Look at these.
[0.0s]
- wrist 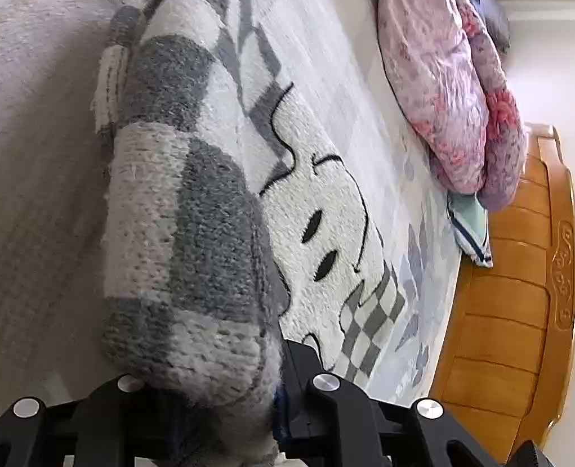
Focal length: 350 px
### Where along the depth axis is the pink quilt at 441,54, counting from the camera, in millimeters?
605 mm

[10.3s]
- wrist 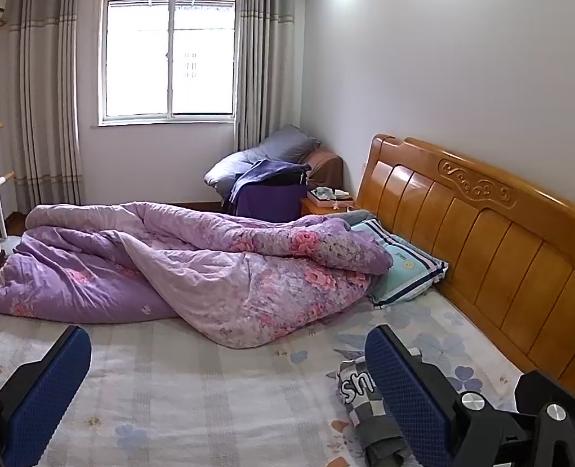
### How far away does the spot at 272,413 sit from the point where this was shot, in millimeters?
844 mm

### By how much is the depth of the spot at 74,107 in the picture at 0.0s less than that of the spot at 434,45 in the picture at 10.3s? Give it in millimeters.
1488 mm

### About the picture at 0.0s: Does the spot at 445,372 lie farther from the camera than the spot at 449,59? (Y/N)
Y

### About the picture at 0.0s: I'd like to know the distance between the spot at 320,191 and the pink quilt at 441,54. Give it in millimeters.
550 mm

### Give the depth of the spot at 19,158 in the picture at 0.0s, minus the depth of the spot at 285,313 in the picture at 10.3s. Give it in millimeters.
-1034 mm

